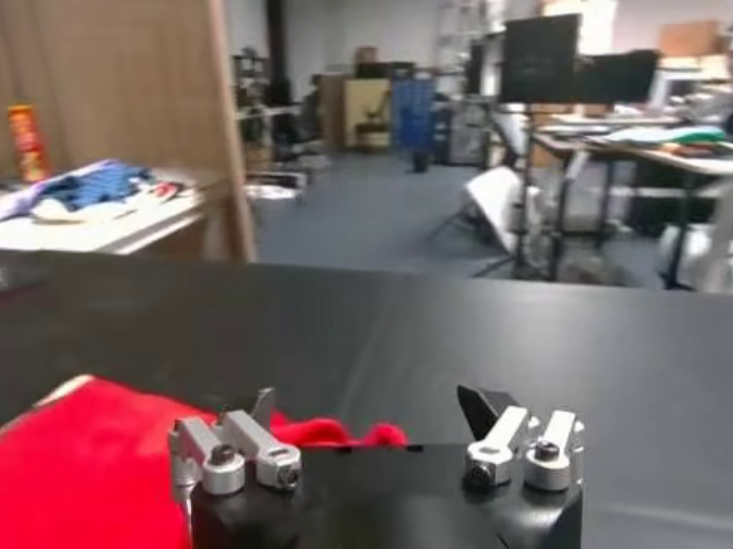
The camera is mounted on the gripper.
The scene depth at the T-shirt at pixel [58, 464] is 279mm.
The point at [606, 263] appears at a camera distance of 2860mm.
The point at [108, 239] lies at roughly 857mm from the camera.
The point at [457, 164] lies at roughly 6160mm from the camera.
From the viewpoint of this photo, the point at [184, 378] is 414mm away.
